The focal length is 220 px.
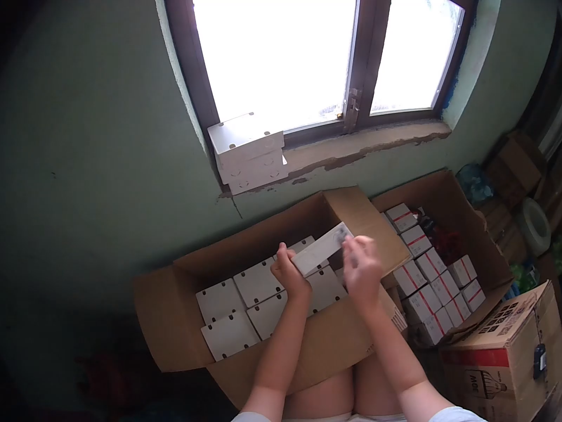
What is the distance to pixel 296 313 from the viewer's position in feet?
1.282

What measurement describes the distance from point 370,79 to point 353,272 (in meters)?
0.463

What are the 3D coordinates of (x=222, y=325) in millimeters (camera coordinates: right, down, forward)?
(-162, 297, 502)

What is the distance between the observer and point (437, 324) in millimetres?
578

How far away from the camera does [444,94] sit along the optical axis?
522mm

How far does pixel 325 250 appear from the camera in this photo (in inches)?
16.29

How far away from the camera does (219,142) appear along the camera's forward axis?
0.392m

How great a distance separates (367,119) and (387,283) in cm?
52.7

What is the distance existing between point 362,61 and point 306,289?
0.521m

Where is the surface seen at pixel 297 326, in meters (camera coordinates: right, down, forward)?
(0.029, 0.230, 0.388)

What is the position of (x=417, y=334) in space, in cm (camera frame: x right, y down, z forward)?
(51.7, 48.3, 61.7)

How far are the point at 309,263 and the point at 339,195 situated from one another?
0.866 feet

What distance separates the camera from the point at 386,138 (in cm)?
55.0

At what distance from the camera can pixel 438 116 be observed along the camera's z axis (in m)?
0.589

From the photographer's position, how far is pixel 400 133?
0.563 metres

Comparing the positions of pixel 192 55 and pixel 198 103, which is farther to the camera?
pixel 198 103

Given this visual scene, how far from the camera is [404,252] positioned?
0.525 meters

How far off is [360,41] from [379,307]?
1.816 ft

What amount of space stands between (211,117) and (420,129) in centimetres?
63.0
